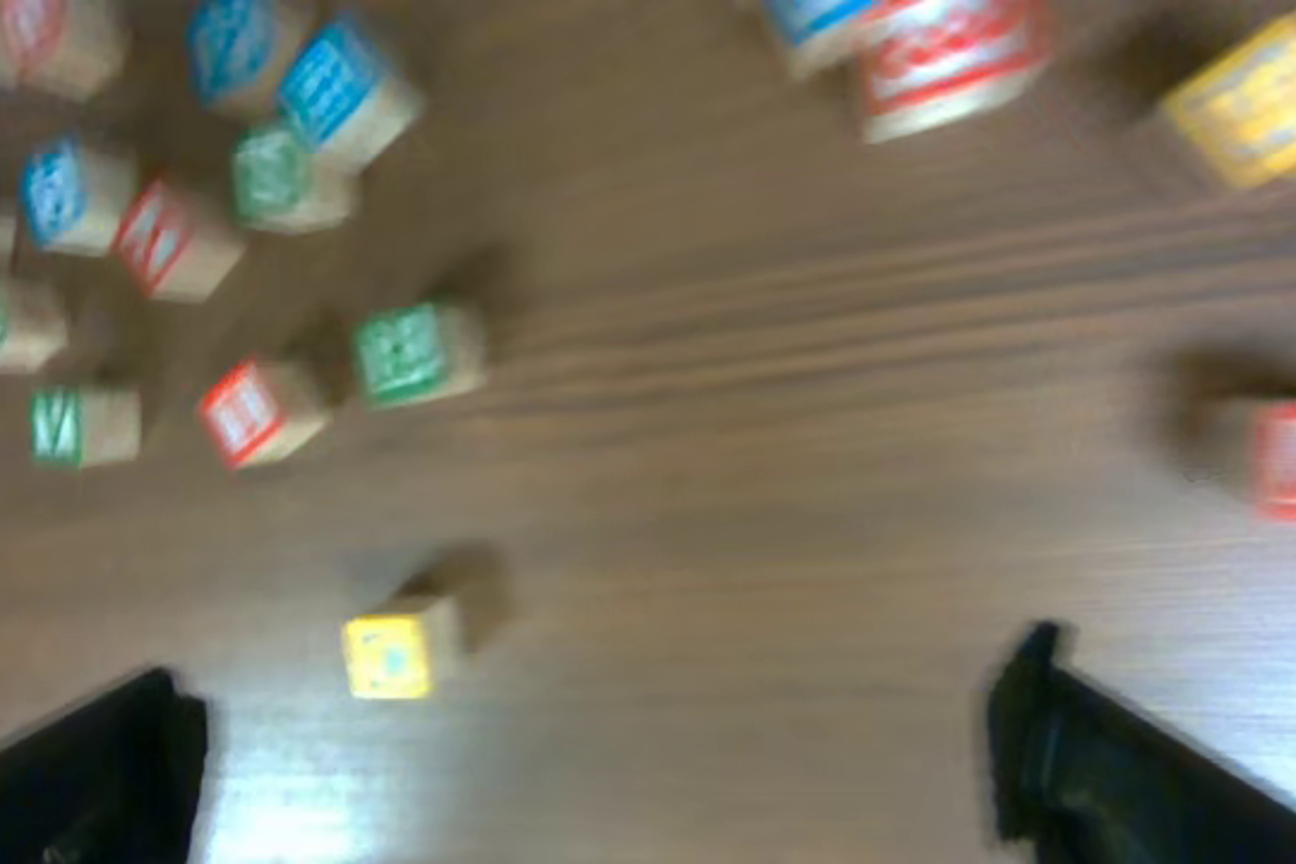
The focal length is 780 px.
Q1. how wide would u say the yellow cube located at column 402, row 637 is
Tell me briefly.
A1. I'd estimate 4.5 centimeters.

